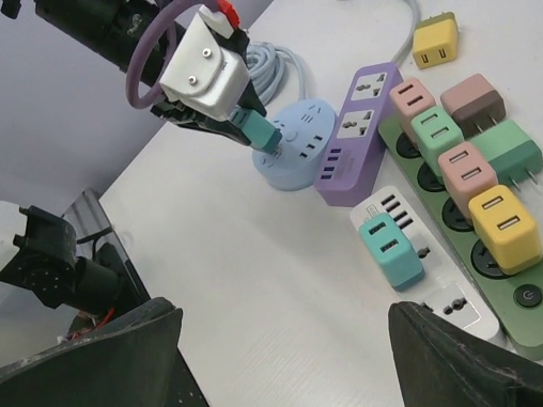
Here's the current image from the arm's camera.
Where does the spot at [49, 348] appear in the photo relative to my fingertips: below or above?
Below.
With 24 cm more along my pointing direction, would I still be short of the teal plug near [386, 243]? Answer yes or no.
No.
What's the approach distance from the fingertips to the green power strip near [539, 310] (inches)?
2.3 in.
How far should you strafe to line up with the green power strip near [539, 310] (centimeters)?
Right: 15.8 cm.
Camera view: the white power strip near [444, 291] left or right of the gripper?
Right.
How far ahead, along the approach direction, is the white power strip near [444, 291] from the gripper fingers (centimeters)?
8.9 cm.
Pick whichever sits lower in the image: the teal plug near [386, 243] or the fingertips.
The fingertips.
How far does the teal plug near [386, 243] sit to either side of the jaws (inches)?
Right: 2.7 in.
